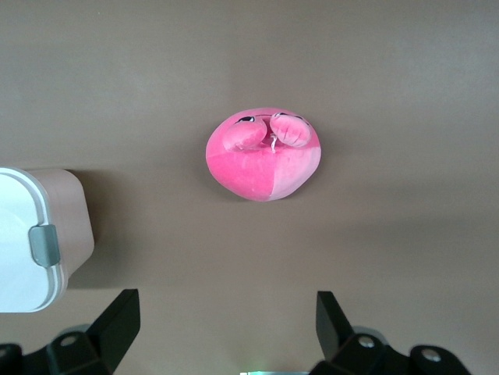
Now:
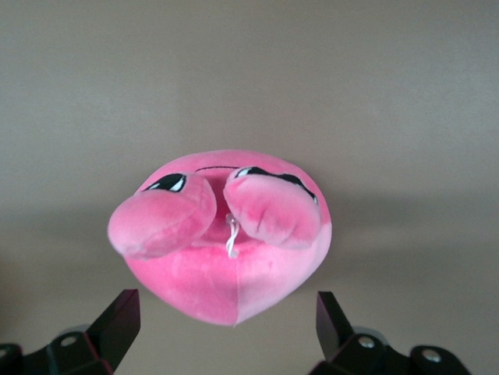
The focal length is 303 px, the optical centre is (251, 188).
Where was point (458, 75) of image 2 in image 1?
[397, 60]
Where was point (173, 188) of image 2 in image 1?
[250, 120]
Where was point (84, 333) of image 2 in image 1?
on the gripper
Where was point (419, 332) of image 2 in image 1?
[375, 218]
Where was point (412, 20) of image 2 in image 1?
[369, 27]
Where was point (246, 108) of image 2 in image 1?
[270, 83]
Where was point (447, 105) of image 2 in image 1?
[391, 78]
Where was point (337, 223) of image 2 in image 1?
[323, 151]
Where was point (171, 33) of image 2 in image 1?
[224, 38]
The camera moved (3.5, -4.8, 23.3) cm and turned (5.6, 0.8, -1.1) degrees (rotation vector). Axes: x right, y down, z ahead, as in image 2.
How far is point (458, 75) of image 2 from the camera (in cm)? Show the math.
In image 1: (397, 60)
Lens distortion: small
Corrected for the turn = (397, 60) rotated by (-5.6, -0.8, 1.1) degrees = (389, 97)
Disparity in x = 389 - 458 = -69 px
Pixels from centre = 389 - 251 = 138 px
Depth = (focal length · move right - pixels from centre · move ahead) / disparity = (303 · 3.5 - 138 · 23.3) / (-69) = (1060.5 - 3215.4) / (-69) = -2154.9 / (-69) = 31.2 cm
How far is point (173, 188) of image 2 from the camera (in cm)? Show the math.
In image 1: (250, 120)
Lens distortion: small
Corrected for the turn = (250, 120) rotated by (-5.6, -0.8, 1.1) degrees = (247, 150)
Disparity in x = 247 - 173 = 74 px
Pixels from centre = 247 - 251 = -4 px
Depth = (focal length · move right - pixels from centre · move ahead) / disparity = (303 · 3.5 - (-4) · 23.3) / 74 = (1060.5 - (-93.2)) / 74 = 1153.7 / 74 = 15.6 cm
